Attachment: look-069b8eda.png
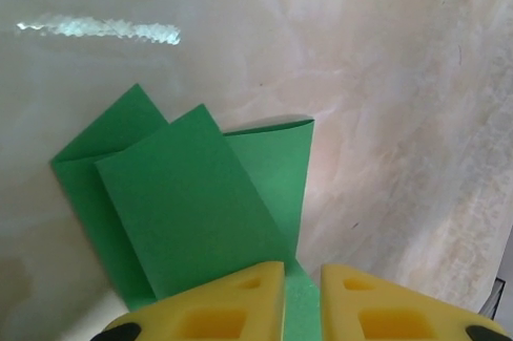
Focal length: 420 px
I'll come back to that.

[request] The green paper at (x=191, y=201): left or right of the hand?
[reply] Left.
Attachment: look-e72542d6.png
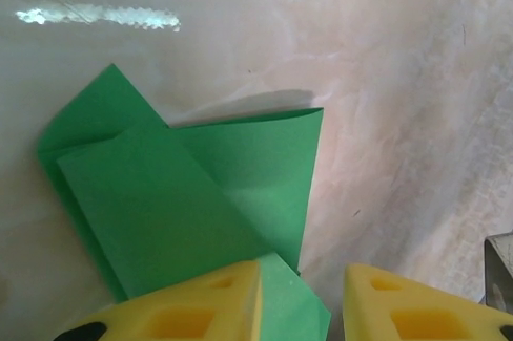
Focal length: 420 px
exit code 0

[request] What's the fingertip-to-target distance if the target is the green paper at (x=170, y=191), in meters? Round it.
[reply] Approximately 0.04 m.
